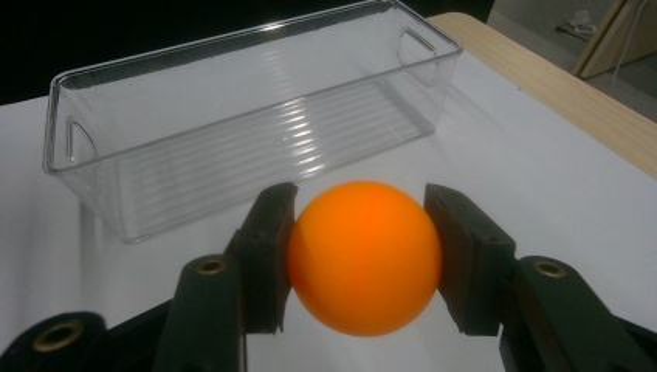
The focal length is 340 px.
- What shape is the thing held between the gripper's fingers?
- Round, like a sphere.
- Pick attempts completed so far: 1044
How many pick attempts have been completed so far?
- So far, 1044 pick attempts have been completed.
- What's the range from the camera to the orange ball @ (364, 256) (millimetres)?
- 70 millimetres
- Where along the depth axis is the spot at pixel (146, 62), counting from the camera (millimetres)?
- 234 millimetres
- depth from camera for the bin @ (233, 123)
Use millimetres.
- 191 millimetres
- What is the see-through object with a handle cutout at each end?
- A clear plastic bin.
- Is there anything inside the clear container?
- No, it's empty.
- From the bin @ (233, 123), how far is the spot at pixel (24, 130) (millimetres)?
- 235 millimetres
